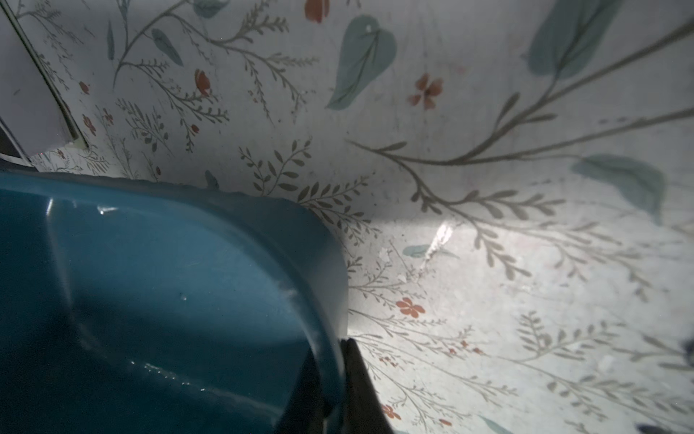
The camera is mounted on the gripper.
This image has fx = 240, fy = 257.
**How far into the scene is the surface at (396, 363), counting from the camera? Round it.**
Close to 16 centimetres.

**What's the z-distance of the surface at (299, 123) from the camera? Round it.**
I'd estimate 11 centimetres.

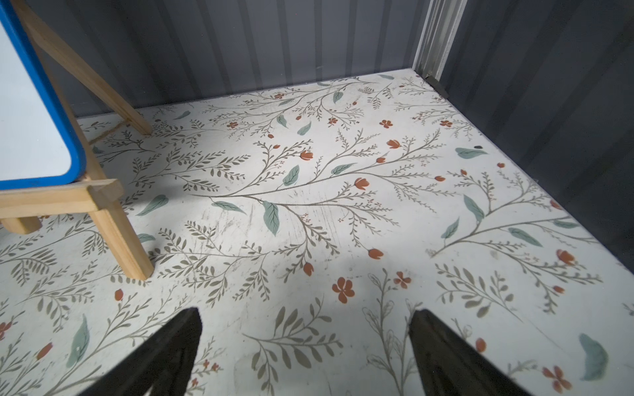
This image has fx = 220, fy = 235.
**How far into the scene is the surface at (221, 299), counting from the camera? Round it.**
Close to 17 centimetres.

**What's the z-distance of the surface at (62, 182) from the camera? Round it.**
I'd estimate 13 centimetres.

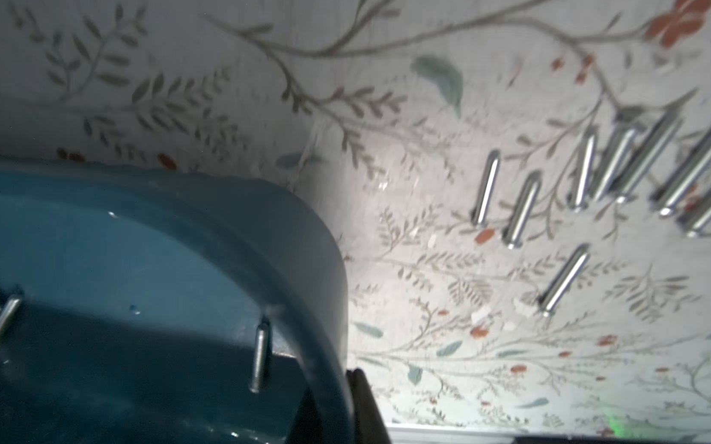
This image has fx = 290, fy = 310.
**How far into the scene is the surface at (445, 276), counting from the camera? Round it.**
Close to 17 centimetres.

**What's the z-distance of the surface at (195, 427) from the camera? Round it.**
I'd estimate 15 centimetres.

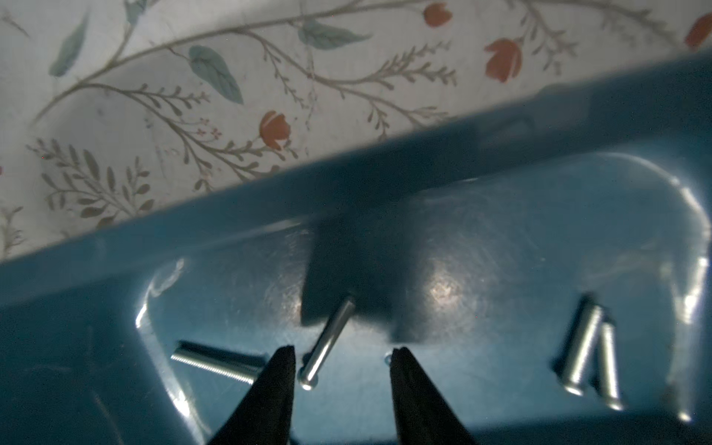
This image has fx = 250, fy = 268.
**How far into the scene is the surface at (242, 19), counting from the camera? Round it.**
Close to 8 centimetres.

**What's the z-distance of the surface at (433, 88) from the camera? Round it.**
I'd estimate 8 centimetres.

